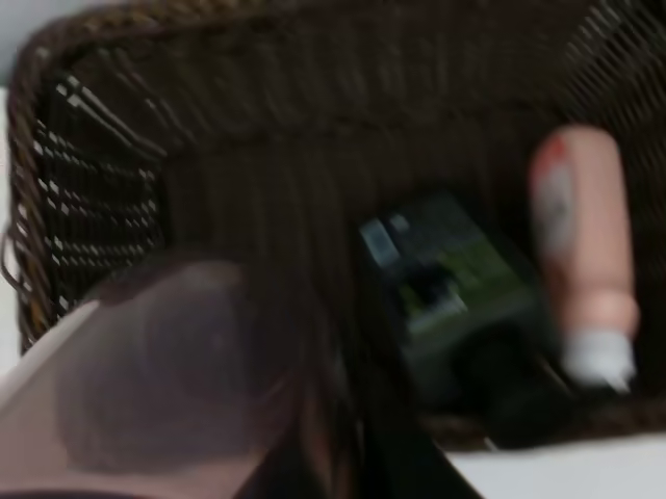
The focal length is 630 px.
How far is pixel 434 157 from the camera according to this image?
34.9 cm

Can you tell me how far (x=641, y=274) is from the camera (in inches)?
11.96

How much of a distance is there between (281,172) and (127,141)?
0.085 m

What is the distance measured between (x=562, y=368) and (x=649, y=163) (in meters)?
0.107

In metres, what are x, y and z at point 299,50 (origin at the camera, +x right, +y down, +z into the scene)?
(-0.019, -0.099, 0.309)

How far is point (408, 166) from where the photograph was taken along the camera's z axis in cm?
35.0

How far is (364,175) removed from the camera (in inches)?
13.82

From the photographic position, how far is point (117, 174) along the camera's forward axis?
342mm

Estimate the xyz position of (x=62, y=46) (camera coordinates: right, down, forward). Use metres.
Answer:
(-0.128, -0.096, 0.296)

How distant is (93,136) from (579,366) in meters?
0.256

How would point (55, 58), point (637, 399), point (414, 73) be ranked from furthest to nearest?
point (414, 73) > point (55, 58) > point (637, 399)

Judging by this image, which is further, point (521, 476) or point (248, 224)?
point (248, 224)

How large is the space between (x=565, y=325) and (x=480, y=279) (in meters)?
0.039

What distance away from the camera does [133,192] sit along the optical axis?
1.158 feet

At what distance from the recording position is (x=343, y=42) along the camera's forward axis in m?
0.306

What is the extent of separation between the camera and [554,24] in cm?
30.7

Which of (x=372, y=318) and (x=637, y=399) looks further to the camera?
(x=372, y=318)

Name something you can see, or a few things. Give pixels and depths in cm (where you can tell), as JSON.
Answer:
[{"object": "dark bottle", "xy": [441, 286], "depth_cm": 26.7}, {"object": "cup", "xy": [156, 385]}, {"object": "pink bottle", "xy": [582, 256], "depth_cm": 26.0}, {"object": "dark basket", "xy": [94, 186], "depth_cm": 32.6}]
